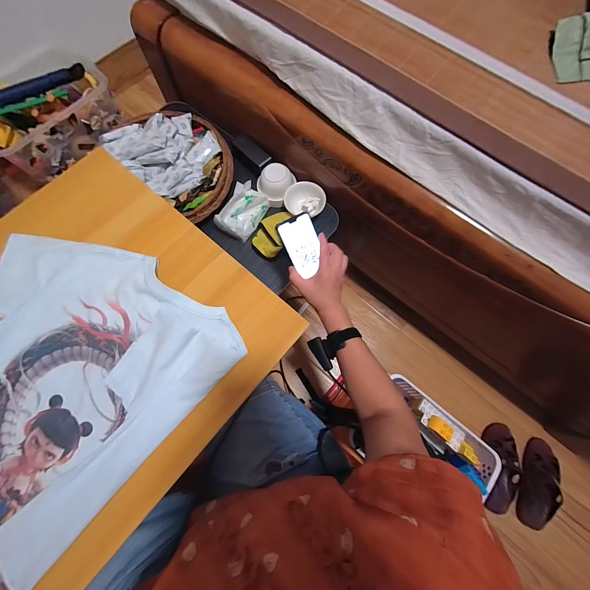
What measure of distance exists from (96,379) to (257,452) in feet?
0.941

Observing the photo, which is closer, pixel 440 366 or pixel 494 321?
pixel 494 321

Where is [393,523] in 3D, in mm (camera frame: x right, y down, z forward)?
(81, 188, 213)

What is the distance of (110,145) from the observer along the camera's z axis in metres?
0.709

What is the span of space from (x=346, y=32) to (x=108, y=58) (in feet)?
4.136

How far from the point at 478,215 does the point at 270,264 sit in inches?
18.30

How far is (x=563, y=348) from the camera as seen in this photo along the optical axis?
0.624m

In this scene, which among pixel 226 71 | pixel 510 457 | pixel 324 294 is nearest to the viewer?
pixel 324 294

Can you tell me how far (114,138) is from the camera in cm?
71.8

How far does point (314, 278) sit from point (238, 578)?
41.4cm

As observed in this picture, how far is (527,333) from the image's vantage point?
0.677m

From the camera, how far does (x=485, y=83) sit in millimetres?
464

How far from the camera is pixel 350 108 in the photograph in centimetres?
53.4

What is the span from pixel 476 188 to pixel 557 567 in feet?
3.697

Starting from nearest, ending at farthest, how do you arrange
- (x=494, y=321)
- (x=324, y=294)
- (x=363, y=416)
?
1. (x=363, y=416)
2. (x=324, y=294)
3. (x=494, y=321)

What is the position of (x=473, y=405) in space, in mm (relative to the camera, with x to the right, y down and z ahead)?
(606, 378, 880)

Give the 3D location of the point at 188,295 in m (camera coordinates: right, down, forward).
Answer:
(-0.189, 0.002, 0.462)

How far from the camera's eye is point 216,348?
1.410 ft

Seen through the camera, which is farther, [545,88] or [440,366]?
[440,366]

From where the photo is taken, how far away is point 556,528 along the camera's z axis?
2.585 ft

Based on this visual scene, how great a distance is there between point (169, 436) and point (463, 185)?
675 mm

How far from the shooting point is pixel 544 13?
0.506 meters
